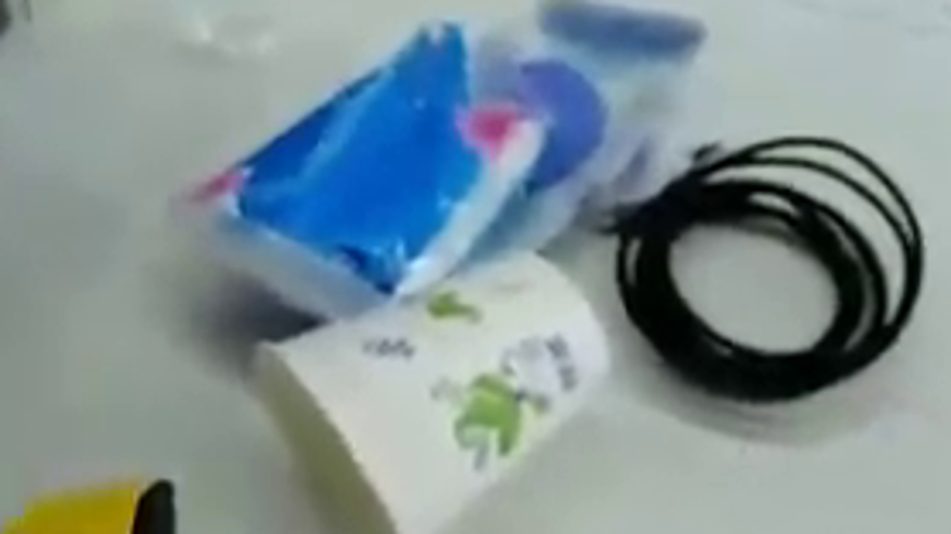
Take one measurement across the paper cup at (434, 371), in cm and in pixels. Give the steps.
Physical size ≈ 5.2 cm
Edge pixels: (379, 309), (518, 465)
Size in the image = √((518 - 379)² + (465 - 309)²) = 209 px
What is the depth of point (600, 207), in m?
0.283
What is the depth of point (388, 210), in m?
0.243
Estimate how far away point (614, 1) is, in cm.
44.2
